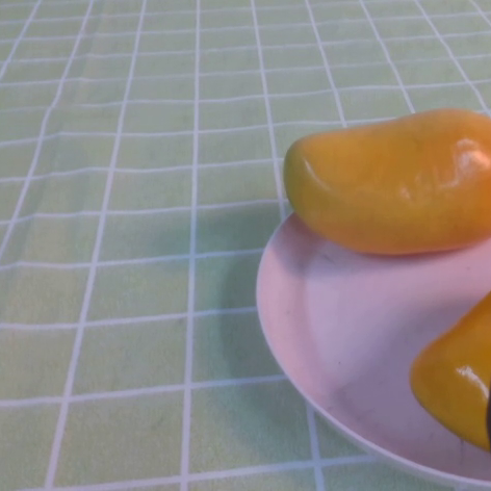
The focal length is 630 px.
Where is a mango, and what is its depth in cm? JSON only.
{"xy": [435, 179], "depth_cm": 26.5}
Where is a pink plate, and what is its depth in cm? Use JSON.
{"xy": [346, 318], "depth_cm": 27.9}
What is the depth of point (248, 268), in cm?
30.7
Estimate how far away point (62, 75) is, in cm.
46.6
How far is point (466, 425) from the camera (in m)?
0.203
